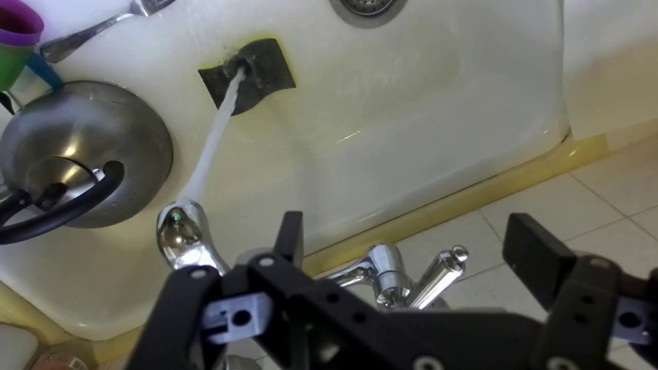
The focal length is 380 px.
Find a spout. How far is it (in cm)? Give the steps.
Position in the image: (186, 245)
Edge pixels: (162, 254), (209, 233)
Apparent size = √((209 − 162)² + (254 − 233)²) = 51 px
Real size ≈ 2.7 cm
Distance from the camera = focal length × real size / apparent size = 380 × 2.7 / 51 = 20.1 cm
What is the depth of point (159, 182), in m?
0.544
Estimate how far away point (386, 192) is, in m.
0.496
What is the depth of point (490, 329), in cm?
9.0
